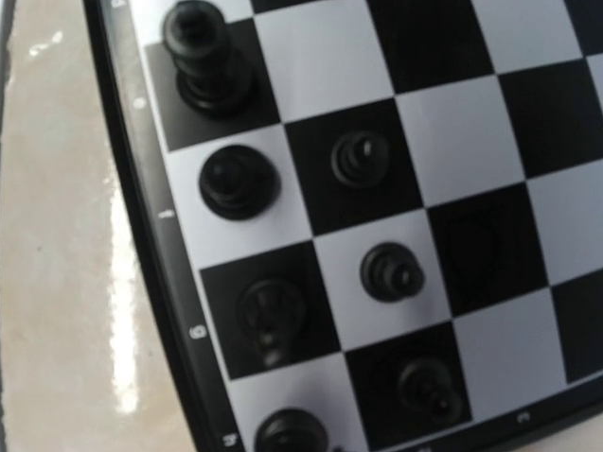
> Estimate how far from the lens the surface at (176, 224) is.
About 0.125 m.
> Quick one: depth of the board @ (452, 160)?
About 0.129 m.
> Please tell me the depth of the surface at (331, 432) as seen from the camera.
About 0.127 m.
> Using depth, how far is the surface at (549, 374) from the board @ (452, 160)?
About 0.070 m.
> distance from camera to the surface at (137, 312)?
About 0.140 m.
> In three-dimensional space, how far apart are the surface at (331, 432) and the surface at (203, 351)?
About 0.042 m.
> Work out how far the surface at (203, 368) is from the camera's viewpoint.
About 0.125 m.
